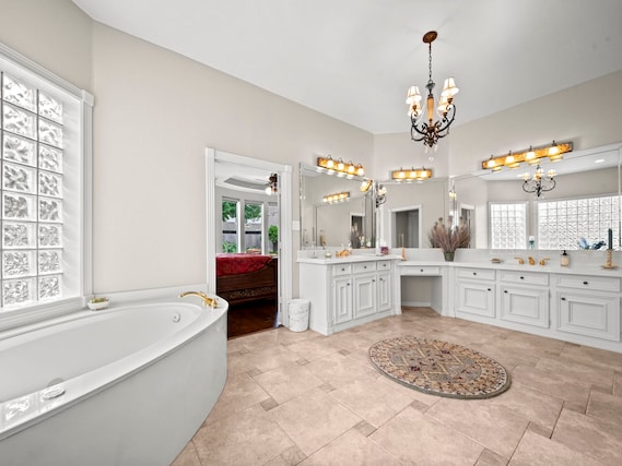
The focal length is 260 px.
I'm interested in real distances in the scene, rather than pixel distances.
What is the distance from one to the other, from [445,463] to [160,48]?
3952 mm

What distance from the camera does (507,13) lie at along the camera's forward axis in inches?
87.8

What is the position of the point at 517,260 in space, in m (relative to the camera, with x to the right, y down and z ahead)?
(2.78, 0.37, 3.55)

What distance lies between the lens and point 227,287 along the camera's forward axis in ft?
13.9

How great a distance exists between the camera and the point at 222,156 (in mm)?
2930

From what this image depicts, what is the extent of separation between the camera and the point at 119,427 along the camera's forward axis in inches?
42.2

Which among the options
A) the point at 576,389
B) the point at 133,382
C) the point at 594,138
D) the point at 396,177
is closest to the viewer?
the point at 133,382

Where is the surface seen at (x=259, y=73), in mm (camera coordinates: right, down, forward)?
(-612, -1878, 3029)

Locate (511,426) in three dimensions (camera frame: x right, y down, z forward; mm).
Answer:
(1234, 1198, 1625)

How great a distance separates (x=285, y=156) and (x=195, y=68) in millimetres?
1390

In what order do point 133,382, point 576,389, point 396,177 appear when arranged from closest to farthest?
point 133,382 < point 576,389 < point 396,177

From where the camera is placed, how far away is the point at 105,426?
1.02 metres

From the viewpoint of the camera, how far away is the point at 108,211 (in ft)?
7.35

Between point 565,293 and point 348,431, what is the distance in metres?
3.05

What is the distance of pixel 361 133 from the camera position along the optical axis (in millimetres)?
4477

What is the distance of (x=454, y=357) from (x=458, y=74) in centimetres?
315

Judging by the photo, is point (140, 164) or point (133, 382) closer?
point (133, 382)

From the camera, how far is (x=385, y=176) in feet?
14.9

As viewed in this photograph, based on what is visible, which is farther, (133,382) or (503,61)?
(503,61)

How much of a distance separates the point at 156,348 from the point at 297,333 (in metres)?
2.10

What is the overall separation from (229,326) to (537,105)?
198 inches

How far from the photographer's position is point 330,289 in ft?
10.4

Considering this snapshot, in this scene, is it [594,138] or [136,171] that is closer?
[136,171]
